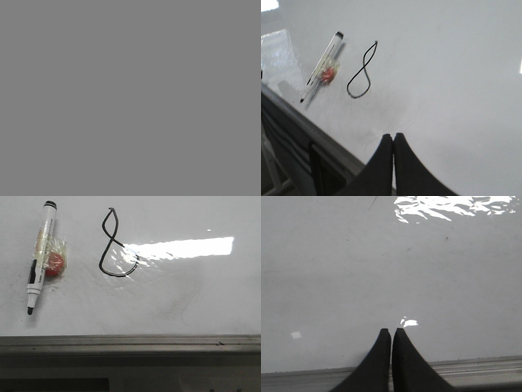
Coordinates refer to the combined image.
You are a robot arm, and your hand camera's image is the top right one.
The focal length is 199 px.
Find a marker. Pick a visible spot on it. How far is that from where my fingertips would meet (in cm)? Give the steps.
Where the fingertips would meet: at (394, 148), depth ≈ 11.7 cm
Marker: at (321, 66), depth ≈ 37.6 cm
Ahead = object depth - fingertip depth = 37.6 - 11.7 = 25.9 cm
Right of the fingertips ≈ -13.5 cm
Down from the fingertips ≈ -8.2 cm
Distance = √(ahead² + right² + down²) = √(25.9² + (-13.5)² + (-8.2)²) = 30.3 cm
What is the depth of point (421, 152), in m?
0.23
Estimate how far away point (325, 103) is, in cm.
35.3
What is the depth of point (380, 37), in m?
0.34
